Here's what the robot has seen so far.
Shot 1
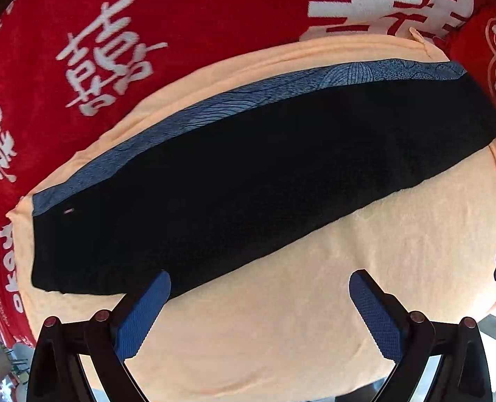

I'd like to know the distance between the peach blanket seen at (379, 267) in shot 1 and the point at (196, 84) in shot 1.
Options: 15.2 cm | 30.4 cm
30.4 cm
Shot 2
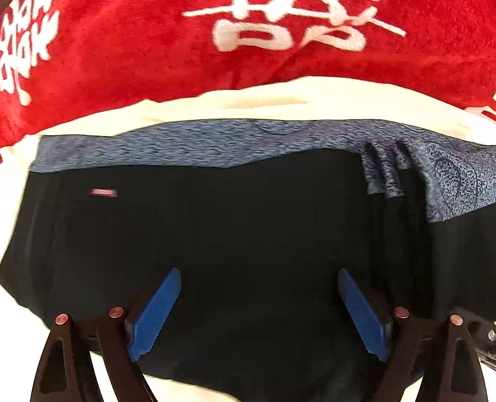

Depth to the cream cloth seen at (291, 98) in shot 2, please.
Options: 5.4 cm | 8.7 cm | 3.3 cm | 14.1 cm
14.1 cm
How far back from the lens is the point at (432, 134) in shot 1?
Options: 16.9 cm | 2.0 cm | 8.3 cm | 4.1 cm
16.9 cm
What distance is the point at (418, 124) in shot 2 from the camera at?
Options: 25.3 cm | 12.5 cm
12.5 cm
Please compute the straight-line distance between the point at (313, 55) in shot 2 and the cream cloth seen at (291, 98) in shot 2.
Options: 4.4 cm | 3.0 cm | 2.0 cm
4.4 cm
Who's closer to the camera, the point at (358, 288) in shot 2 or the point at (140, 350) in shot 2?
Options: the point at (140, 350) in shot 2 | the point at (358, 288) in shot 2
the point at (140, 350) in shot 2
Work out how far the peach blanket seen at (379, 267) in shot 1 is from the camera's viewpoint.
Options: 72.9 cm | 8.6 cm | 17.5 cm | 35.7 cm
17.5 cm
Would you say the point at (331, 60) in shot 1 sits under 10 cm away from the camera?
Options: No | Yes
No
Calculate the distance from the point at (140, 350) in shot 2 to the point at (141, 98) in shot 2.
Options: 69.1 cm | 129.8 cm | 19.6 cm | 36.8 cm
19.6 cm
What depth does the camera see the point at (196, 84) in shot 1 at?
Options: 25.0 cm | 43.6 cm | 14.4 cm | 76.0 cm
25.0 cm
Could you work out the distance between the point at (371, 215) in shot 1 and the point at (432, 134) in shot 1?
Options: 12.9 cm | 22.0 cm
12.9 cm
